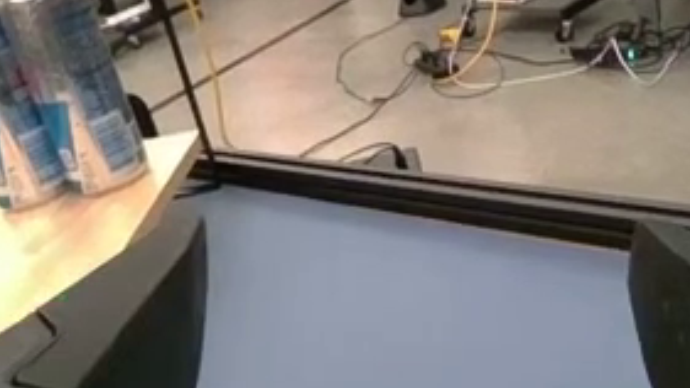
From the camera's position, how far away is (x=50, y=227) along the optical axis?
1.618 feet

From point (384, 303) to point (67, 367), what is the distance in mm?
345

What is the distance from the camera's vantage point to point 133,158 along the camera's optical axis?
525mm

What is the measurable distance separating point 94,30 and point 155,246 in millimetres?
432

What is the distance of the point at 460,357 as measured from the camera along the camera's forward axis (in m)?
0.357

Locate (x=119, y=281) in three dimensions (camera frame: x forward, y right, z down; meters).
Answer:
(0.083, -0.023, 0.009)

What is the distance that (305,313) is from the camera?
0.414m

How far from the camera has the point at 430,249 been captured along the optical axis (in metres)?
0.444

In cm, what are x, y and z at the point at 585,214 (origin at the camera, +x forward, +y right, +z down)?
(41.6, 12.6, 1.0)

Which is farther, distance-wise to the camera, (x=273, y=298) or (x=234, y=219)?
(x=234, y=219)

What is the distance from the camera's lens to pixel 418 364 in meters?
0.359

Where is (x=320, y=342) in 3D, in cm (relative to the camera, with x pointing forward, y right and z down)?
(39.0, -1.2, 7.1)

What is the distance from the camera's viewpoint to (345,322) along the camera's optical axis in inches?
15.75

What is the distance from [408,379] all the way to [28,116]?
297 mm

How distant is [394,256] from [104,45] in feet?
0.745

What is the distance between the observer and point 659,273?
3.75 inches

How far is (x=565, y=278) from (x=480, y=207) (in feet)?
0.270

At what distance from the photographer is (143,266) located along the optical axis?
87 millimetres

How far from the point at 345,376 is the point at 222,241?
0.568ft
